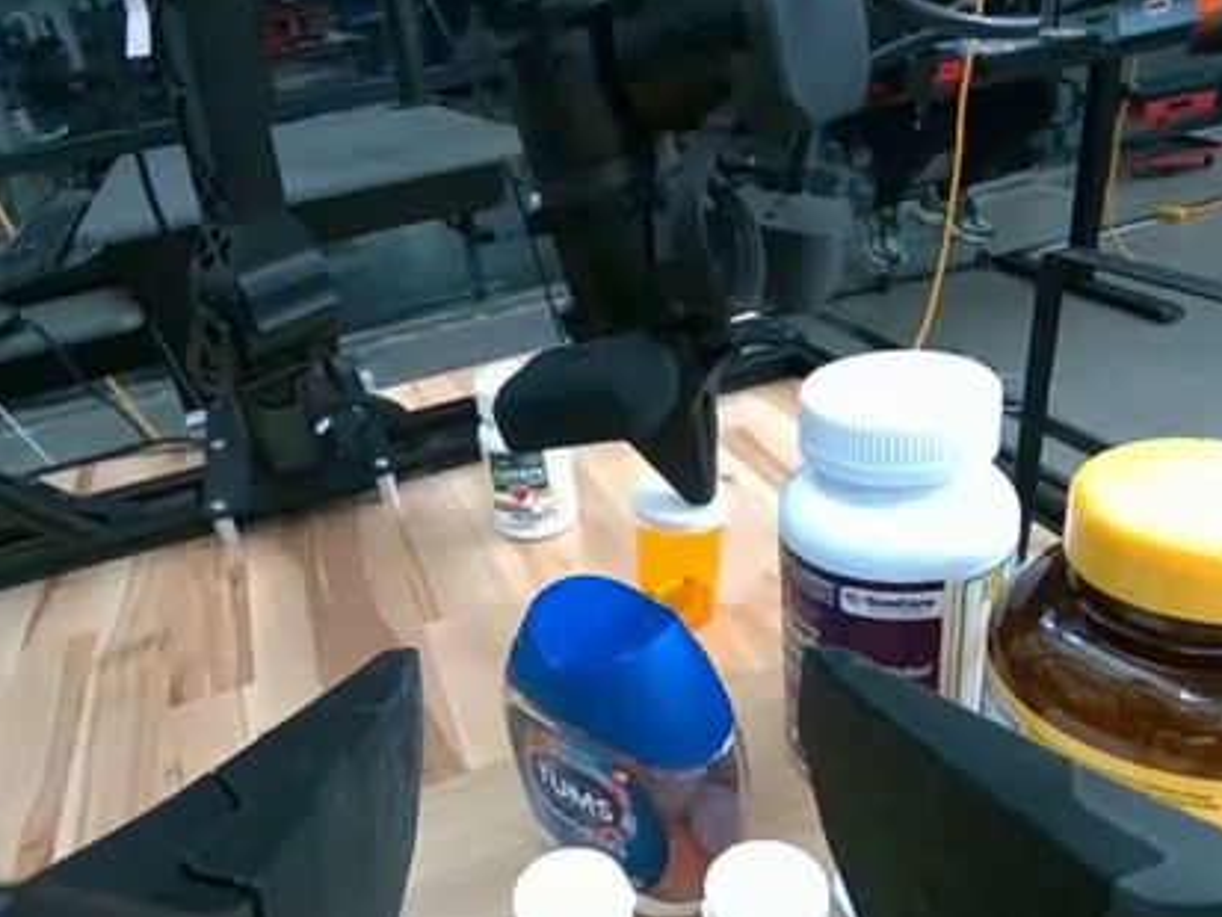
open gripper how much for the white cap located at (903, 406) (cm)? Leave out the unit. 4.9
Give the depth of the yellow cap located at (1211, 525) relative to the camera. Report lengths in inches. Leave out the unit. 6.6
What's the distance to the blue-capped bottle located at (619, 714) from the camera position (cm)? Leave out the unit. 23.1
